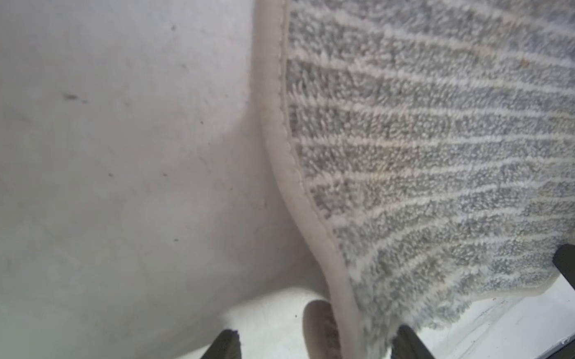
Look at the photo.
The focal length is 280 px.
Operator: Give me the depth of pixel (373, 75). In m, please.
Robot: About 0.076 m
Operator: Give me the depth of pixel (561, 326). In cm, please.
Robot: About 25.0 cm
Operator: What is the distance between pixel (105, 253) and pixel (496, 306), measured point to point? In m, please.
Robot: About 0.219 m
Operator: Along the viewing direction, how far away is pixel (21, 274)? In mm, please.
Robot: About 72 mm
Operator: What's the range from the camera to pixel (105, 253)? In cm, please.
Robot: About 7.7 cm
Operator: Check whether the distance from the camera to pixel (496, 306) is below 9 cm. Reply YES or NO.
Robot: NO
